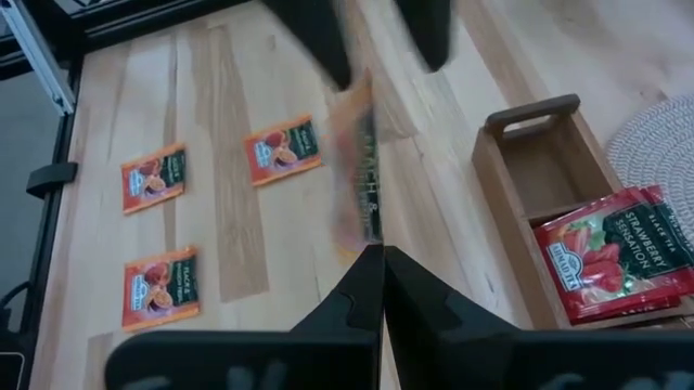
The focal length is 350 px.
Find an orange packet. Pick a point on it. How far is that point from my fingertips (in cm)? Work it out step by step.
Where the fingertips would meet: at (382, 257), depth ≈ 10.9 cm
Orange packet: at (159, 286), depth ≈ 32.7 cm
Ahead = object depth - fingertip depth = 32.7 - 10.9 = 21.8 cm
Right of the fingertips ≈ -18.6 cm
Down from the fingertips ≈ 6.4 cm
Distance = √(ahead² + right² + down²) = √(21.8² + (-18.6)² + 6.4²) = 29.4 cm
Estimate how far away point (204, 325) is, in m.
0.31
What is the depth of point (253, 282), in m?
0.32
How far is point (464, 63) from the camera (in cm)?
37.6
